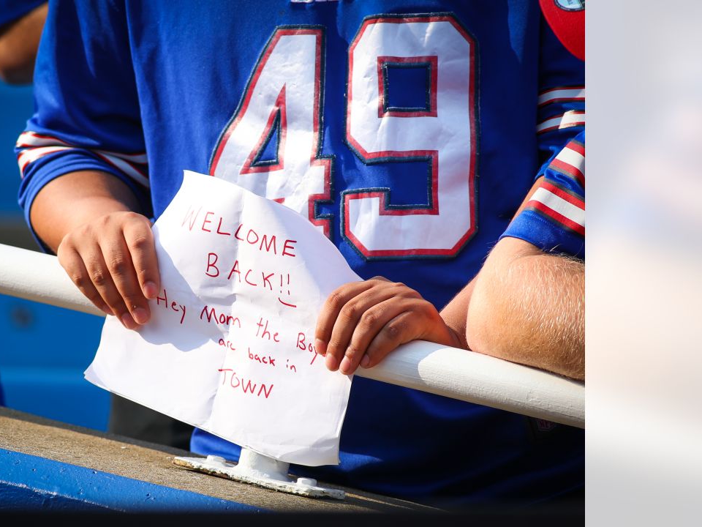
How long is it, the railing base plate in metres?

0.17 m.

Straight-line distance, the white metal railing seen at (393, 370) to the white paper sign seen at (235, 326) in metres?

0.17 m.

